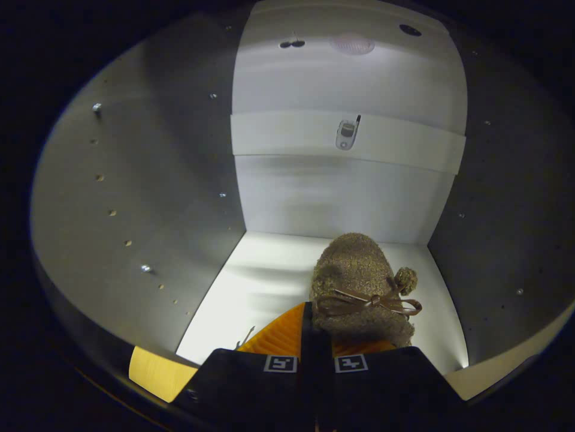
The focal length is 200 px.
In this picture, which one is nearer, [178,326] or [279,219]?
[178,326]

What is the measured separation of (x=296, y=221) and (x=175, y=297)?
0.22m

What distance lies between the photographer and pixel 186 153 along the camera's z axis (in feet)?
0.61

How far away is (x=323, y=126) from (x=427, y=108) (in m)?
0.14

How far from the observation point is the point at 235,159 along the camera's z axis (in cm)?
28.1

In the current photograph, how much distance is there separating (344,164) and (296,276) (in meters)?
0.19

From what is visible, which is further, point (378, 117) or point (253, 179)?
point (253, 179)

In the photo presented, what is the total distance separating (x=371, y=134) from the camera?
21.2cm

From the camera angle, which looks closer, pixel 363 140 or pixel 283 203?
pixel 363 140

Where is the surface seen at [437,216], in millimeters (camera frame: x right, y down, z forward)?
(236, -2, 246)

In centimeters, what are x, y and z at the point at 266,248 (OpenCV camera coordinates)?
(-3.6, 5.9, 31.6)

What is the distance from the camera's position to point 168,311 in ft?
0.53

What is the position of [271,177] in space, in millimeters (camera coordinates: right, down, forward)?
(-24, -65, 284)

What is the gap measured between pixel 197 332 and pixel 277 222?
23.1cm

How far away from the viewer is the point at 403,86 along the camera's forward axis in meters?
0.16

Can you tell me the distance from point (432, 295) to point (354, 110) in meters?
0.30

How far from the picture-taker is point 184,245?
201 millimetres

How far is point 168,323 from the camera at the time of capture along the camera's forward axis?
15.6 cm

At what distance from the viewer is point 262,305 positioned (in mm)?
219

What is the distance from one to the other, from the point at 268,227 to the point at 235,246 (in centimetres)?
6.9

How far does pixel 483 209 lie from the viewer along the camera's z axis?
142 mm
